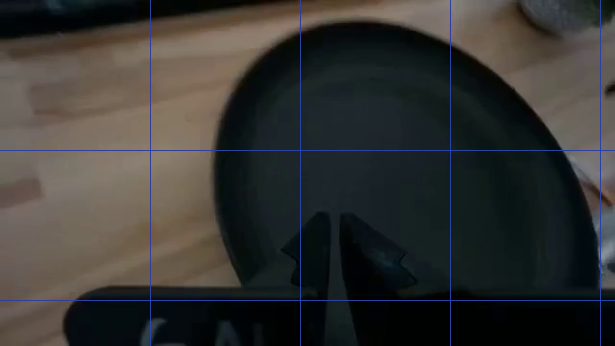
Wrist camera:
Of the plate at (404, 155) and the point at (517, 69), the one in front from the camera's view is the plate at (404, 155).
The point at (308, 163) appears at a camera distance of 205 mm.
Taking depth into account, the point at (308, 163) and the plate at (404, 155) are 74 mm apart.
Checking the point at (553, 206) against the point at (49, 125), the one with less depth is the point at (49, 125).
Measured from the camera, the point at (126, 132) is 188 mm away.
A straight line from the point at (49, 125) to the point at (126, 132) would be 40 mm long.
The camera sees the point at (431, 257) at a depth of 203 mm.
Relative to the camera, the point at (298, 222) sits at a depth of 188 mm.
